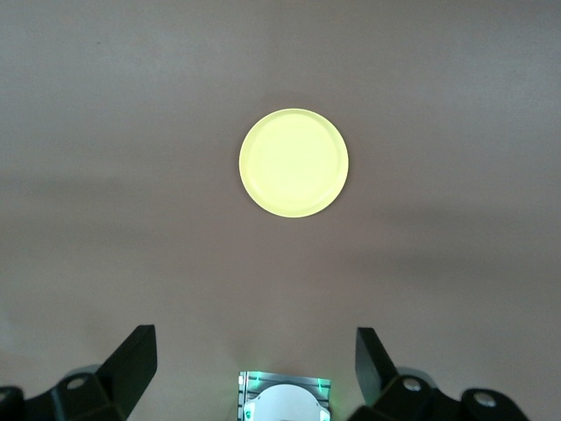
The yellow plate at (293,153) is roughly 7.2 inches across.
